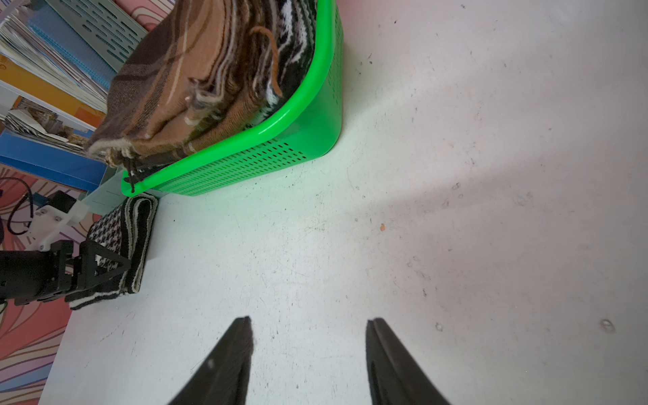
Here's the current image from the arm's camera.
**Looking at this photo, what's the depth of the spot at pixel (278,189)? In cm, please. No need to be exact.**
29

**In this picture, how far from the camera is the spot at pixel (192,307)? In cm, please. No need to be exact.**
30

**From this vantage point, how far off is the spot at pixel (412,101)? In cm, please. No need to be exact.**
23

